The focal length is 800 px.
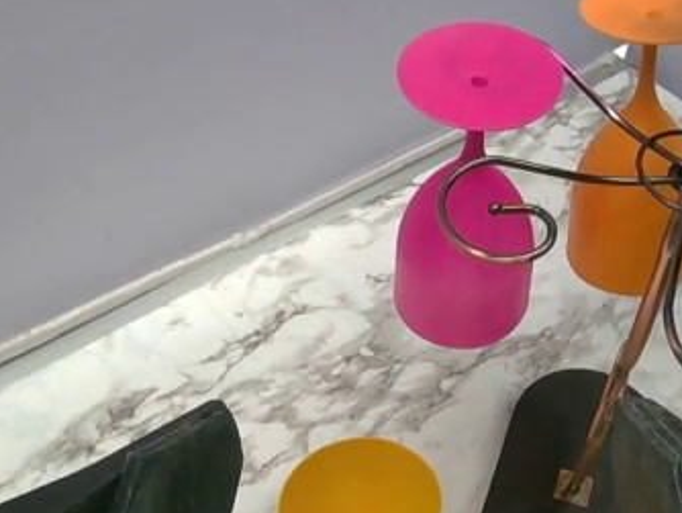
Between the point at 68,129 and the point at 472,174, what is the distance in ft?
1.098

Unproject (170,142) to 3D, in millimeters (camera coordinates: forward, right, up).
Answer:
(674, -133, 90)

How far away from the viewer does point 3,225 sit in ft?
2.066

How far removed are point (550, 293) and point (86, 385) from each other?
15.71 inches

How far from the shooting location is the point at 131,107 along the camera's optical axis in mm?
633

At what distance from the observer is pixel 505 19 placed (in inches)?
32.33

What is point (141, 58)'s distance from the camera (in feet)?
2.010

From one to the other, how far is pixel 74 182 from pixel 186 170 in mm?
92

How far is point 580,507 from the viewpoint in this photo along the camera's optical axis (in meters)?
0.552

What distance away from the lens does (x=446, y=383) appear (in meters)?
0.651

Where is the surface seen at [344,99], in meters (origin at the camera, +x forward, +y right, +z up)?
(0.758, 0.005, 0.144)

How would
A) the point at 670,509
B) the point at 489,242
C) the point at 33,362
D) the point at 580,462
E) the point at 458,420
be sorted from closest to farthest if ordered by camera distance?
1. the point at 670,509
2. the point at 489,242
3. the point at 580,462
4. the point at 458,420
5. the point at 33,362

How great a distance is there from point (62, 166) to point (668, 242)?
0.447m

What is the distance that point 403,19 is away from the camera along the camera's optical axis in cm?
73.9

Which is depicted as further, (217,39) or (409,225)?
(217,39)

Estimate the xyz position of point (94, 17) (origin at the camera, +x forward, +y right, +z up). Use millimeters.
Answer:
(575, -161, 158)

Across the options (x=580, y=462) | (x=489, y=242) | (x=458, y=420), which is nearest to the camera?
(x=489, y=242)

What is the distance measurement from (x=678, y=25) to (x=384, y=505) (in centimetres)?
30.7

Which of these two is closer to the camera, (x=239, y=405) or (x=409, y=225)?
(x=409, y=225)

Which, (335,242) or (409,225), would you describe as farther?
(335,242)

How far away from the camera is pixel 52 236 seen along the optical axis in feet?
2.165

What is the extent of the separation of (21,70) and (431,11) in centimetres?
36.2

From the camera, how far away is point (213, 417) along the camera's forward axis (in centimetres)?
13.7
